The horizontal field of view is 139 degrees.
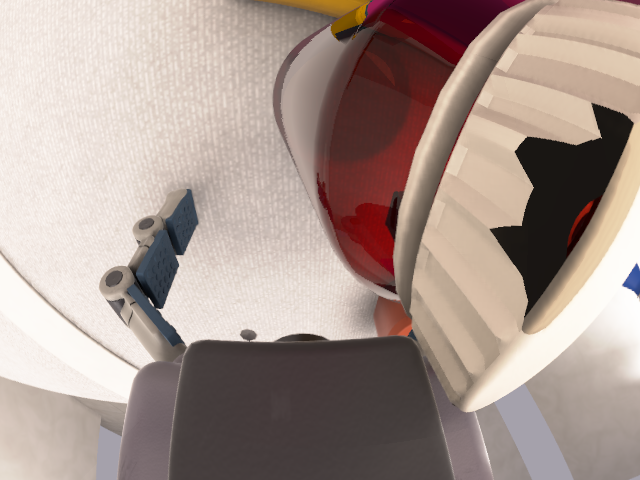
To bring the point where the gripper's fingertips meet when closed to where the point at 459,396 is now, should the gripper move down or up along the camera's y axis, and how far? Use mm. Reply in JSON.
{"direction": "down", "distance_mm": 35}

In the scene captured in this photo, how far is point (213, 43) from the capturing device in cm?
9.8

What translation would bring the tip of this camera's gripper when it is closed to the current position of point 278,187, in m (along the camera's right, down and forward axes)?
(-0.011, -0.013, 0.018)

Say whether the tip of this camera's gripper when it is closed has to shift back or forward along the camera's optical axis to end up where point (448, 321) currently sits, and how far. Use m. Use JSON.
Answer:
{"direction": "back", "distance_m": 0.116}

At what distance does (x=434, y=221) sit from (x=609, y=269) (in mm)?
18

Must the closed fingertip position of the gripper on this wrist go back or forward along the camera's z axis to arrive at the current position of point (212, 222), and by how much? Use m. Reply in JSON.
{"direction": "forward", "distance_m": 0.022}

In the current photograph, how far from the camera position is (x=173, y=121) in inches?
4.61

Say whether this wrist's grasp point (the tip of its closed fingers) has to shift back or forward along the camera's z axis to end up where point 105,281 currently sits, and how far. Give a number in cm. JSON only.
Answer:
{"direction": "back", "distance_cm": 6.6}

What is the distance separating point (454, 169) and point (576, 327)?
0.104 feet

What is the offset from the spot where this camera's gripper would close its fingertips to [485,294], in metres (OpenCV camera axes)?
(0.027, 0.023, -0.121)

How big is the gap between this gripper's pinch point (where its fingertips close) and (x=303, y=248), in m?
0.06

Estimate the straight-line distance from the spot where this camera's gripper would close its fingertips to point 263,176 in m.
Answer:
0.03

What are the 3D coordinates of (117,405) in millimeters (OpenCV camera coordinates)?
(-2260, 1847, 1921)

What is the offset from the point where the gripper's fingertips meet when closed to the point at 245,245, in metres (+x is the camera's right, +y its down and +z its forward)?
(-0.036, 0.022, 0.038)

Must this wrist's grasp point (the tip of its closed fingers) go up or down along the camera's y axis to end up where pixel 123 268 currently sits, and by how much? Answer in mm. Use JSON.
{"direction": "down", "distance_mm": 29}

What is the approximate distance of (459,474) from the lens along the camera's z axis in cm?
3.0

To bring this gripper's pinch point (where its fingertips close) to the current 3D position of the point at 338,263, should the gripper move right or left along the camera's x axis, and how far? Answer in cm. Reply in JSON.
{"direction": "right", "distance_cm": 2.9}

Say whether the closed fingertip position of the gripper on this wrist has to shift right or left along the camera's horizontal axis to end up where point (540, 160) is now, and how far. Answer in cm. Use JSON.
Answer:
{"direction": "right", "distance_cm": 3.1}

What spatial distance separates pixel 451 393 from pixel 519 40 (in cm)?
3.7

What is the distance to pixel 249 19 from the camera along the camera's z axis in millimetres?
95
